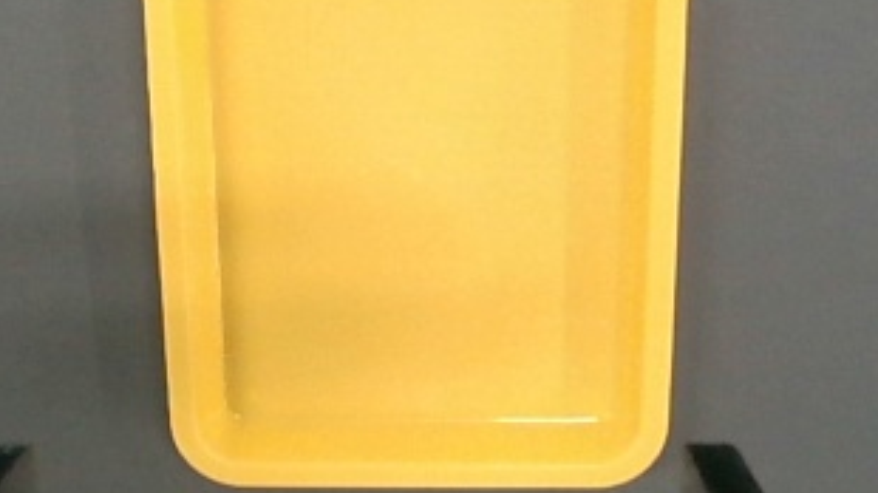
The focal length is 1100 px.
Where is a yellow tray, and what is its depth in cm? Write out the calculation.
Pixel: (417, 52)
Edges: (157, 169), (678, 169)
Span in pixels = 678 - 157 = 521 px
True span ≈ 26.3 cm
Distance from the camera = focal length * true span / span in pixels = 1100 * 26.3 / 521 = 55.5 cm
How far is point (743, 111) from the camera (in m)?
0.569
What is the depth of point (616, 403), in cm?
60.0
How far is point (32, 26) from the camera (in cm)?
57.1
